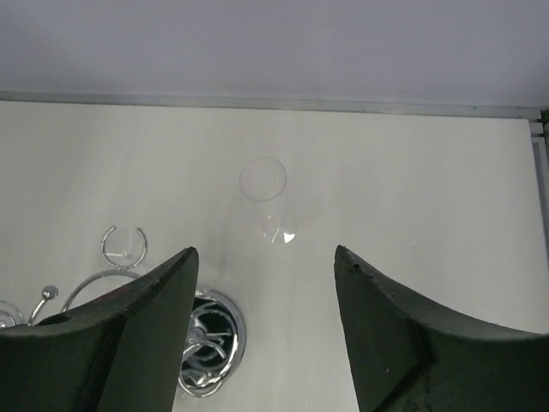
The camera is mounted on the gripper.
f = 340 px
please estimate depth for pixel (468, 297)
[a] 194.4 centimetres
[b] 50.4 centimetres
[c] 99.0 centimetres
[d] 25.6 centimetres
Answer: [b]
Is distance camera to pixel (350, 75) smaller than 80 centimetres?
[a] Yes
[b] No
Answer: [a]
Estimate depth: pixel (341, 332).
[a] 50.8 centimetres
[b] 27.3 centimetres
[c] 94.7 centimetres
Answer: [a]
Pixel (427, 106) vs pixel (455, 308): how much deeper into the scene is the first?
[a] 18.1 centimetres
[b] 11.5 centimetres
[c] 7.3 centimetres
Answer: [b]
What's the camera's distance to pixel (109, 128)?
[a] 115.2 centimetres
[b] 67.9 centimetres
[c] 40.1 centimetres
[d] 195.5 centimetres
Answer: [b]
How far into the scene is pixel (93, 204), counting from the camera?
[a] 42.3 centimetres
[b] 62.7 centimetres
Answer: [b]
